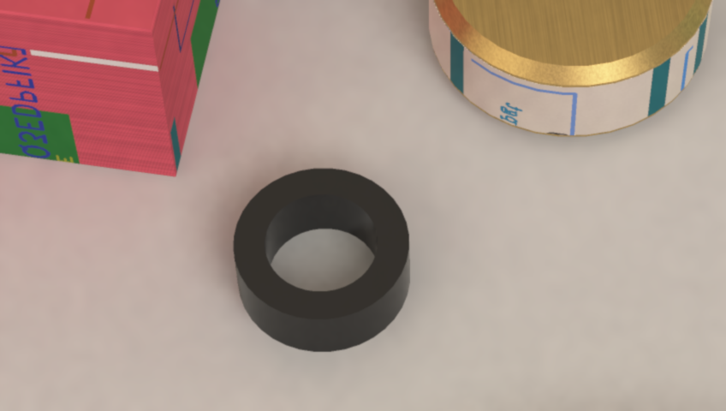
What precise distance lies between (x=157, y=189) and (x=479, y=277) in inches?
3.91

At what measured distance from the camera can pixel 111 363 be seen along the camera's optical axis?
2.443 ft

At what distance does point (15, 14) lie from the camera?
2.355ft

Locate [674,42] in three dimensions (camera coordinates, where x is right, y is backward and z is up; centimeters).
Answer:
(9.0, -75.8, 4.7)

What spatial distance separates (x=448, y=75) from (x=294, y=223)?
0.227 feet

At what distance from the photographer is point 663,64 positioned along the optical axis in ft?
2.488

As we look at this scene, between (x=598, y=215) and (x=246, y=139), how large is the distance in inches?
4.23

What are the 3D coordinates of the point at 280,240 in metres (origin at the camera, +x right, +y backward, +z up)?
(-0.024, -0.760, -0.010)

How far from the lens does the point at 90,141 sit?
2.518 ft

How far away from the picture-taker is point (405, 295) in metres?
0.751

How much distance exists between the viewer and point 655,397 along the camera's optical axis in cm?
73.4

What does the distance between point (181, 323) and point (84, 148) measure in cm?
6.2

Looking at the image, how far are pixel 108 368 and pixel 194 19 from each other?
0.108 meters

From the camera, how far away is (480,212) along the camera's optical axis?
2.518 ft

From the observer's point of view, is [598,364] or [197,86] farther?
[197,86]

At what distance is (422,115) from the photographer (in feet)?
2.579

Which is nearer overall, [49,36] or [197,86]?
[49,36]

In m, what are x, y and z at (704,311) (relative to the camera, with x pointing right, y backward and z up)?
(0.097, -0.748, -0.030)

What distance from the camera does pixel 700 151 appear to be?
777mm

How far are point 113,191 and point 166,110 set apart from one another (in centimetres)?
4.0
